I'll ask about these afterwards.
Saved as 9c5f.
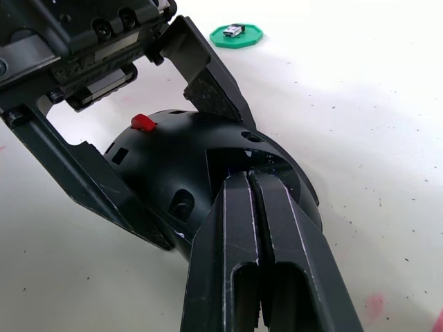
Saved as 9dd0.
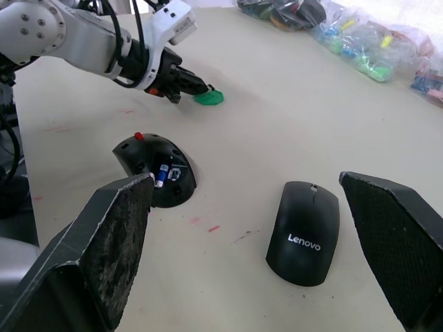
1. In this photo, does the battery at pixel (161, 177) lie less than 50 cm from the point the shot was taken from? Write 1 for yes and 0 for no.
1
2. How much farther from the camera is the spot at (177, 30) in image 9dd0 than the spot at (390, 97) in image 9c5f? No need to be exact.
14 cm
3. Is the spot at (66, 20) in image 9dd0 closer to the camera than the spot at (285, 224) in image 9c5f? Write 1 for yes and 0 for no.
0
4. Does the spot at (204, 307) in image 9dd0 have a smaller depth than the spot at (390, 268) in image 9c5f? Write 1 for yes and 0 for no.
0
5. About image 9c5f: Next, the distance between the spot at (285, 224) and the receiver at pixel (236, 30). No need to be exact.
25 cm
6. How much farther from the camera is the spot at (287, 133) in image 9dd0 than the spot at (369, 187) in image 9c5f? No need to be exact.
23 cm
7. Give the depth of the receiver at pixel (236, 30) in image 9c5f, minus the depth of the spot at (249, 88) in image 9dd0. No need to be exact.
-19 cm
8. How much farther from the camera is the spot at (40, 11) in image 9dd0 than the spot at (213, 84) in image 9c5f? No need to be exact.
11 cm
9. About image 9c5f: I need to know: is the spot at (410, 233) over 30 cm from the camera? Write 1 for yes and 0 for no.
0
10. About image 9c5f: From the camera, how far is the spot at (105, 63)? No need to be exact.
11 cm
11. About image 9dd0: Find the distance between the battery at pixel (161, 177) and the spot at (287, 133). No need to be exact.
19 cm
